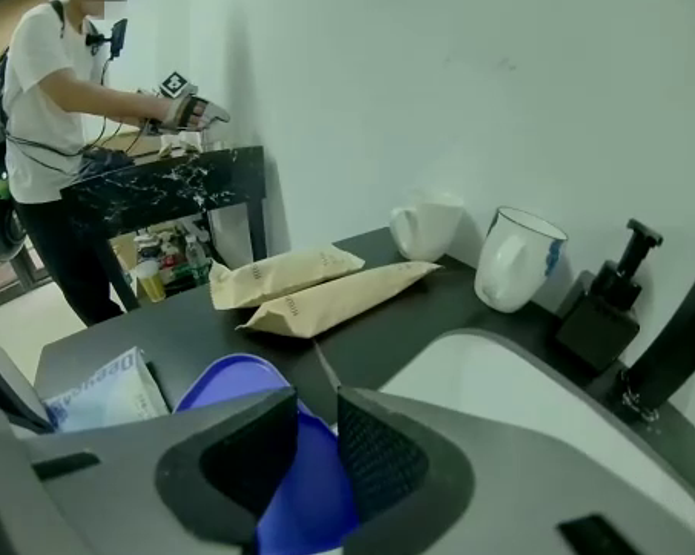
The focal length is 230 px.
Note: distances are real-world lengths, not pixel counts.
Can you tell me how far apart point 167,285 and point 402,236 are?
3.080ft

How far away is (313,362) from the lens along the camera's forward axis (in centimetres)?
15.7

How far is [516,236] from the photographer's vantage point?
0.605 ft

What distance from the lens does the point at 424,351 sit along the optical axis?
0.595 feet

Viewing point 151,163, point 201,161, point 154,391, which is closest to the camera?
point 154,391

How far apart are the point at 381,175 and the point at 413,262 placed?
17.3 centimetres

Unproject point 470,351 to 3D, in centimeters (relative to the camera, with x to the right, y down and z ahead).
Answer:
(11.2, 6.6, 19.6)

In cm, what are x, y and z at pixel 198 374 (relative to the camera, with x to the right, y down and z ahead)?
(-10.0, 6.7, 13.0)

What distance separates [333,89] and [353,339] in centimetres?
39.9

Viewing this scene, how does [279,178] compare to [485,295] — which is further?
[279,178]

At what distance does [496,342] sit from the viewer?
20.2cm

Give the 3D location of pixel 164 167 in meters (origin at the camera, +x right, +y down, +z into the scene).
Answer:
(-0.395, -0.248, 0.390)

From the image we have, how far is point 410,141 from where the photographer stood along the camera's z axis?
287 millimetres

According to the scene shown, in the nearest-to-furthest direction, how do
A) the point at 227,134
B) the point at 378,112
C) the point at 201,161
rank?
the point at 378,112 → the point at 201,161 → the point at 227,134

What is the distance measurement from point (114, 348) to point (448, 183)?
389 millimetres

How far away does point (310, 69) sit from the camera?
0.342 meters

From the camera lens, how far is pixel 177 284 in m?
0.789

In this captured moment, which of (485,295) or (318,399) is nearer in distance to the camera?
(318,399)

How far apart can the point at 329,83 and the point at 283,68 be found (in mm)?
162

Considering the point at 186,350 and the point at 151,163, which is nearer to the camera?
the point at 186,350

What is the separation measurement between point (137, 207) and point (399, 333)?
592mm

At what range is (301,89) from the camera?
378 millimetres

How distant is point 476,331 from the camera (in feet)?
0.684
